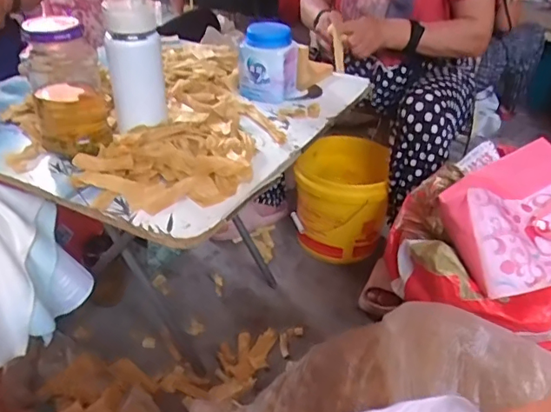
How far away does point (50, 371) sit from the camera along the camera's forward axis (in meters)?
0.944

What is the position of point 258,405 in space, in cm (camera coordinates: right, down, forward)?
(-3.0, 35.5, 91.1)

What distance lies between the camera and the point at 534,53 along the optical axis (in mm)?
1458

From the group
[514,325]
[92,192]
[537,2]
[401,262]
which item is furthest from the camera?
[537,2]

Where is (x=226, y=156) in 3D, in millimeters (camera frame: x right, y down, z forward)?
(-68, -69, 707)

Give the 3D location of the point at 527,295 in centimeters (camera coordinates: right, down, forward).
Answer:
(38.2, 13.5, 77.8)

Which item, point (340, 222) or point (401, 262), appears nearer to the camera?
point (401, 262)

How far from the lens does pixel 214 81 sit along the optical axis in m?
0.912

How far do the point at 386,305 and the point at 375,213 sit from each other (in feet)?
0.682

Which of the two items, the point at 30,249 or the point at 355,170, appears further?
the point at 355,170

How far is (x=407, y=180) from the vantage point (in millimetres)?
1068

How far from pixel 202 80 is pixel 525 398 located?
0.677 meters

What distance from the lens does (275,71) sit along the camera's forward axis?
2.791 feet

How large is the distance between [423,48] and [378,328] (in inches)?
25.93

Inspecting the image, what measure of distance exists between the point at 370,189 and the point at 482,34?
40.4cm

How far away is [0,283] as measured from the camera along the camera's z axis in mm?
673

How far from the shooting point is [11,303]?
2.251 feet

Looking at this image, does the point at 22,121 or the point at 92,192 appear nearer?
the point at 92,192

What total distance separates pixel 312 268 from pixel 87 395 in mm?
590

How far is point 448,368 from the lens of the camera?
0.677m

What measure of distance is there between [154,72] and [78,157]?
0.501ft

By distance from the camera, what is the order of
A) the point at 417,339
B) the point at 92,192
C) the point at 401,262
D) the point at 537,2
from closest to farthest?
the point at 92,192, the point at 417,339, the point at 401,262, the point at 537,2

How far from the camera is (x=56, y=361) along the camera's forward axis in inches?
37.79
